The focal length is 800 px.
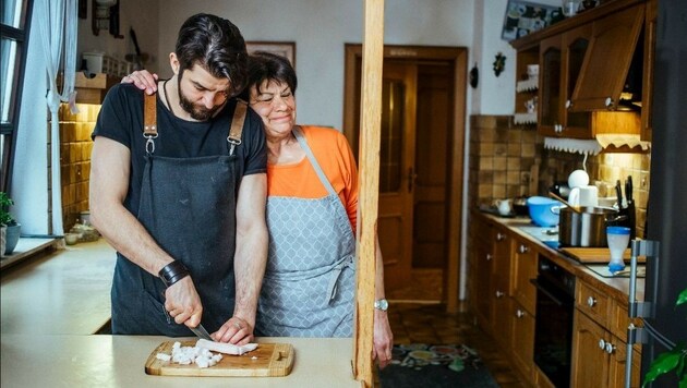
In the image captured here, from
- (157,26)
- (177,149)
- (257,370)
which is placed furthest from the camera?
(157,26)

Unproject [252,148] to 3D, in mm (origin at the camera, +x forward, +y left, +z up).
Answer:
(2170, 248, 123)

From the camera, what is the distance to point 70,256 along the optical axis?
3.22 meters

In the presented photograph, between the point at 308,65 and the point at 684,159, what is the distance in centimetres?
406

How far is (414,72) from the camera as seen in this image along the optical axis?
6.45 metres

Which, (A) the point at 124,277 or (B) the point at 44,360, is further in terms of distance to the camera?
(A) the point at 124,277

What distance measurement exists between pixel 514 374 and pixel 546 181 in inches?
64.9

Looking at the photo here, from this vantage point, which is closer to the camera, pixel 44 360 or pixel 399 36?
pixel 44 360

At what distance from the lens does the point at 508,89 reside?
5.79 meters

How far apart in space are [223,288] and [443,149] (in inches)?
217

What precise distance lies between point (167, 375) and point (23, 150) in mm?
1930

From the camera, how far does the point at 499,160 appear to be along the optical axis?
5.84 metres

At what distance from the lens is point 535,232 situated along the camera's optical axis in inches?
179

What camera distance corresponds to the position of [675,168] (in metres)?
2.28

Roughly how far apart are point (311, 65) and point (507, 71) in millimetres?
1449

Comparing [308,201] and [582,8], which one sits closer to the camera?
[308,201]

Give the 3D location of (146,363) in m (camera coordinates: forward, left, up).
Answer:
(1.79, 0.44, -0.38)

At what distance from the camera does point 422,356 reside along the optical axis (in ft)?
16.2

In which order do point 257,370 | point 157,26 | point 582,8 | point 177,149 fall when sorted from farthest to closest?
point 157,26, point 582,8, point 177,149, point 257,370

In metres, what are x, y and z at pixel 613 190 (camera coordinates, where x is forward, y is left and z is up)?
(4.46, -1.51, 0.02)

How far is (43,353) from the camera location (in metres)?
1.90

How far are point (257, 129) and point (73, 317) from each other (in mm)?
900

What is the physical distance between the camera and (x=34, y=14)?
3238 mm
